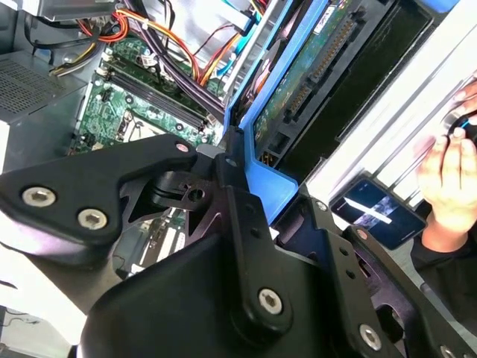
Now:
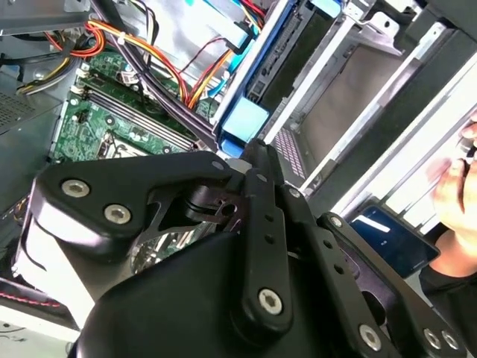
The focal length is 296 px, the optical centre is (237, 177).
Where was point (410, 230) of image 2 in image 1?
[400, 202]
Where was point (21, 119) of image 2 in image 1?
[54, 97]
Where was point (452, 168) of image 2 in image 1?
[436, 144]
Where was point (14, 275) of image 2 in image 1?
hidden
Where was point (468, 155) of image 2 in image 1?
[449, 131]
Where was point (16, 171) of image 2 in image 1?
[49, 144]
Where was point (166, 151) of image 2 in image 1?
[178, 127]
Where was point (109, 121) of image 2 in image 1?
[129, 100]
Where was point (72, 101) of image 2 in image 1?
[96, 82]
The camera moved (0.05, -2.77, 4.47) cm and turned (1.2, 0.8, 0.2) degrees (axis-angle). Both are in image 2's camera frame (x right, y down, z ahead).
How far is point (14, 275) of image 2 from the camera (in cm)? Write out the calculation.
In image 1: hidden, so can't triangulate
Depth by eye: about 29.4 cm
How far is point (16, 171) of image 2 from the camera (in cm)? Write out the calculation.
In image 1: (49, 144)
Lens distortion: small
Without the rotation = (49, 144) rotated by (-1.2, -0.8, -0.2) degrees = (43, 151)
Shift in x = 43 - 16 = 27 px
Pixels from centre = 43 - 237 = -194 px
Depth = (focal length * move right - pixels from centre * move ahead) / shift = (296 * 0.05 - (-194) * 4.47) / 27 = (14.8 - (-867.18)) / 27 = 881.98 / 27 = 32.7 cm
